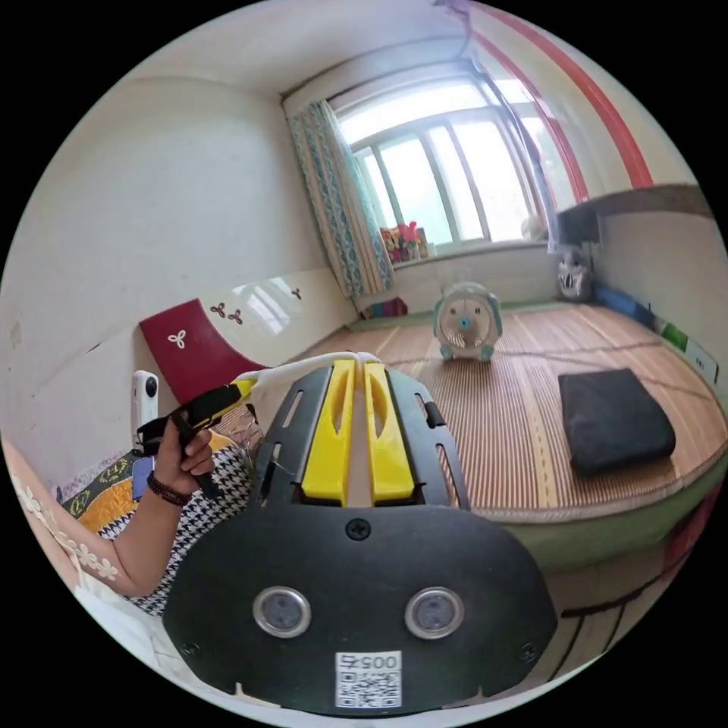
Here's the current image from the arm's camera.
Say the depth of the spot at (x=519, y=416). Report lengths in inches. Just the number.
19.3
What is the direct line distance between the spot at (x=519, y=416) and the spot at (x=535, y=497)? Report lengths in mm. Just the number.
249
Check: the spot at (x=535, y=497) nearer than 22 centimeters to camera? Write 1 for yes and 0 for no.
0
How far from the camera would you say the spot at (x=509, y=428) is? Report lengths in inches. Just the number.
18.5
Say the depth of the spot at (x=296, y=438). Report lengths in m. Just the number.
0.074
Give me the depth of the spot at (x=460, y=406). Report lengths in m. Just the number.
0.617
